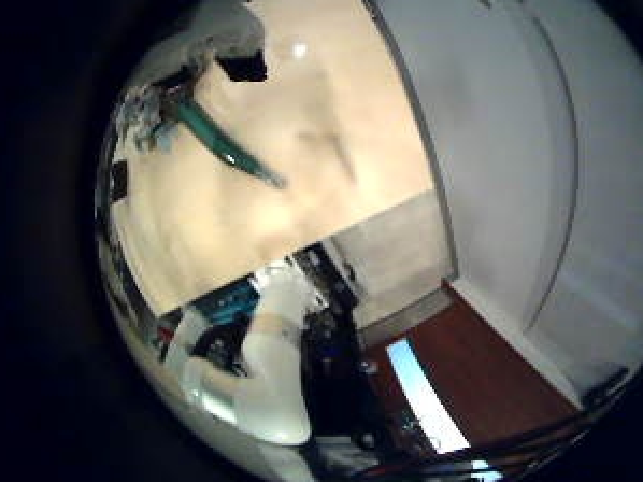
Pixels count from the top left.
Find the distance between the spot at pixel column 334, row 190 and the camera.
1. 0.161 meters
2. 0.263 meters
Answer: 2
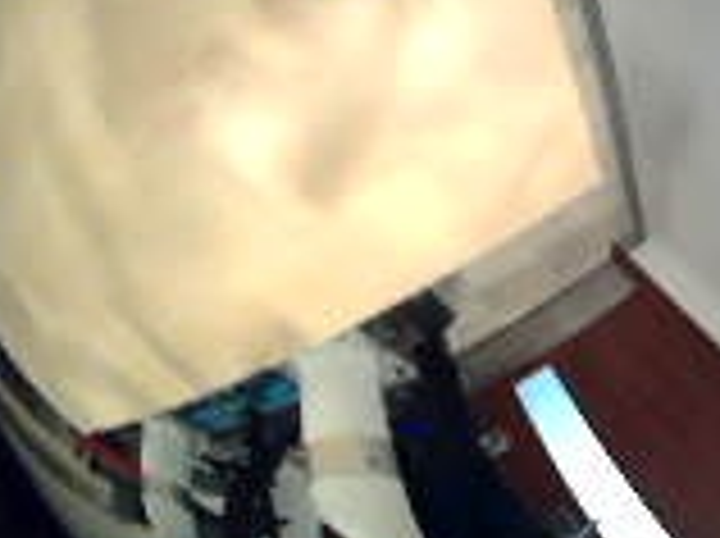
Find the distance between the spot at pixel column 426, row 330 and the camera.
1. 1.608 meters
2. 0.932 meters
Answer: 2
